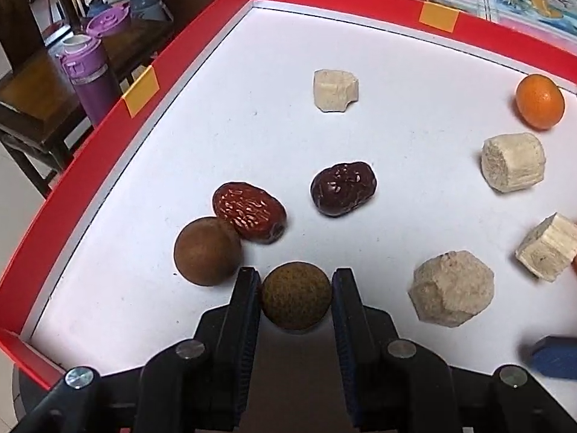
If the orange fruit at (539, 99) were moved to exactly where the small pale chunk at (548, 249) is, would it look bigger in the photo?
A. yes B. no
A
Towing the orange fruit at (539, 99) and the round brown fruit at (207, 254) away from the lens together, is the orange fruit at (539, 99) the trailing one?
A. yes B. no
B
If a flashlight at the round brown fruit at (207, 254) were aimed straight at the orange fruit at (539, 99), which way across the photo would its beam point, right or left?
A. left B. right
B
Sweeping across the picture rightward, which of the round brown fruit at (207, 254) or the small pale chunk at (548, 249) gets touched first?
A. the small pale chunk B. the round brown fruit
B
